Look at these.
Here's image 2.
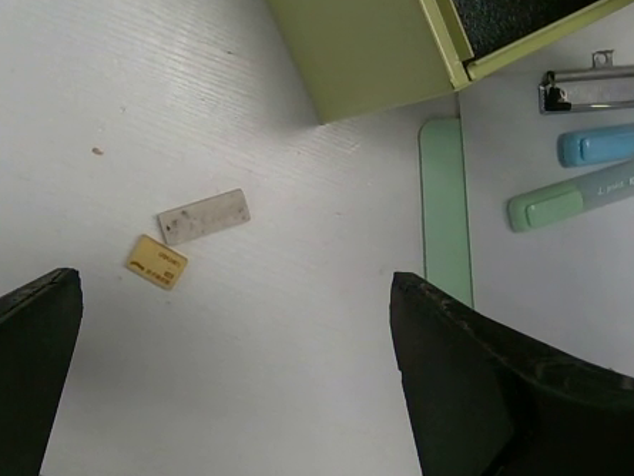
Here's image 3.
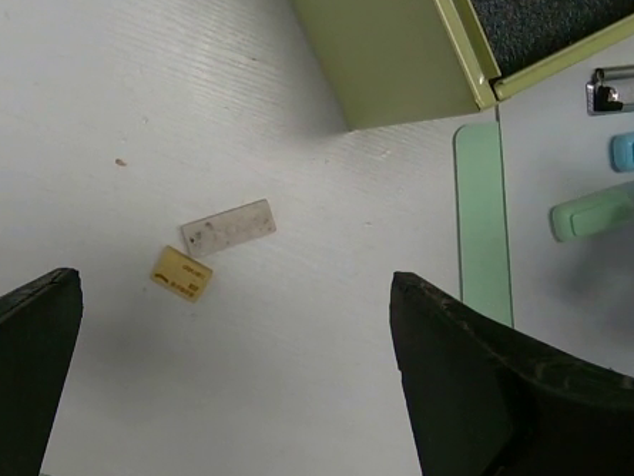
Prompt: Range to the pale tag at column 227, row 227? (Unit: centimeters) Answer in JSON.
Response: {"estimate_cm": 33.5}

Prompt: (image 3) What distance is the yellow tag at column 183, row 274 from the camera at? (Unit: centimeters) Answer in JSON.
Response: {"estimate_cm": 33.3}

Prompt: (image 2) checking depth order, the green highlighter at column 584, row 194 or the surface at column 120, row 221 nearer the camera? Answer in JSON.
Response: {"estimate": "surface at column 120, row 221"}

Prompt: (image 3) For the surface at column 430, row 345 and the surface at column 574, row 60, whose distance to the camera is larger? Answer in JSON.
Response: {"estimate": "surface at column 574, row 60"}

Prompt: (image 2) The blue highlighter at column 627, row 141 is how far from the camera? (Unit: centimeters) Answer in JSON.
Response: {"estimate_cm": 39.6}

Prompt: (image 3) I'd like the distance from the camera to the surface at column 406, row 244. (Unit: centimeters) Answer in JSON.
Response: {"estimate_cm": 36.5}

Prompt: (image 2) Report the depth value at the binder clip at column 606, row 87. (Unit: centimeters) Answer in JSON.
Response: {"estimate_cm": 40.2}

